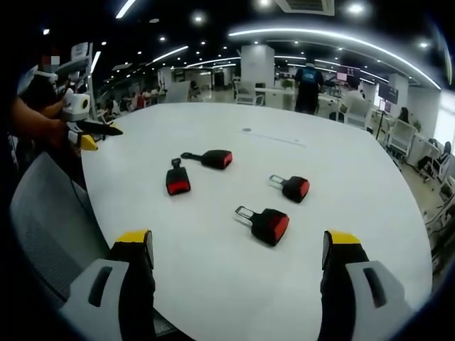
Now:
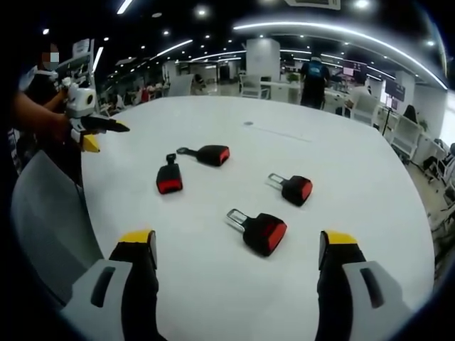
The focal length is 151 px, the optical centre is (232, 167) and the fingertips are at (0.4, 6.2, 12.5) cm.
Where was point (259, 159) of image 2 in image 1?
[260, 162]
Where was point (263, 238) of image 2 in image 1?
[270, 230]
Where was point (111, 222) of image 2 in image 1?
[121, 223]
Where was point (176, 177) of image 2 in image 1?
[184, 179]
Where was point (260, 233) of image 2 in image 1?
[266, 225]
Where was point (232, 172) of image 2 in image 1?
[235, 175]
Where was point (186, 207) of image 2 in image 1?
[195, 206]
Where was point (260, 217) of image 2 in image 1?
[265, 212]
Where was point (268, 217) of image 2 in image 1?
[272, 211]
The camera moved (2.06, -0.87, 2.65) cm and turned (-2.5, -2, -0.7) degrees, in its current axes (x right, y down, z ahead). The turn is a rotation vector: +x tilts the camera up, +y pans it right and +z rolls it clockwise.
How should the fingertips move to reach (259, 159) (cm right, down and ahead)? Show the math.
Match in image 1: (260, 162)
Lens distortion: small
Without the rotation = (260, 162) rotated by (2.5, 2, 0.7) degrees = (266, 156)
Parallax in x = 266 - 259 = 7 px, too small to triangulate
Depth by eye ≈ 36.6 cm
Right of the camera ≈ 6.8 cm
Down from the camera ≈ -2.1 cm
Offset = (right, down, depth) - fingertips = (6.8, -2.1, 36.6) - (0.4, 6.2, 12.5) = (6.4, -8.3, 24.1) cm
Between the fingers? no
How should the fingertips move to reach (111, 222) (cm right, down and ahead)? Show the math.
Match in image 1: (121, 223)
Lens distortion: too large to triangulate
Depth by eye ≈ 20.9 cm
Right of the camera ≈ -23.5 cm
Down from the camera ≈ 10.7 cm
Offset = (right, down, depth) - fingertips = (-23.5, 10.7, 20.9) - (0.4, 6.2, 12.5) = (-23.9, 4.5, 8.4) cm
Between the fingers? no
